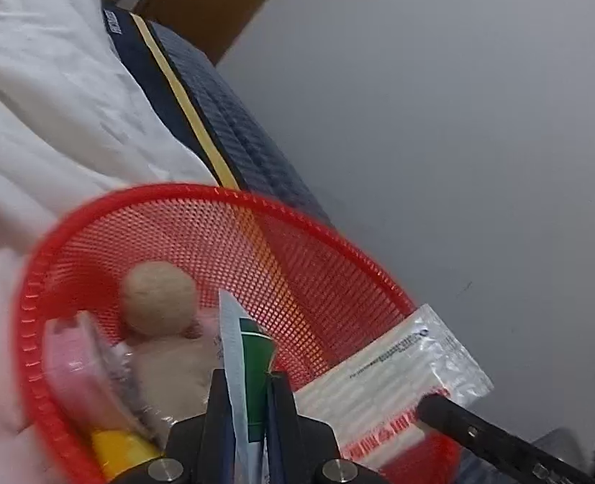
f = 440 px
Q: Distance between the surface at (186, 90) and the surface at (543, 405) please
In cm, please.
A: approx. 127cm
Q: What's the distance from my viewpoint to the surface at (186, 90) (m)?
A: approx. 1.04m
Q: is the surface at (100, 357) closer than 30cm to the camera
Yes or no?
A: yes
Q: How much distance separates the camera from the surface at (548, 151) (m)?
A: approx. 1.07m
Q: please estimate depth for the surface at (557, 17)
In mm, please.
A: approx. 1019mm
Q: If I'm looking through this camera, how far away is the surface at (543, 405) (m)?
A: approx. 1.04m
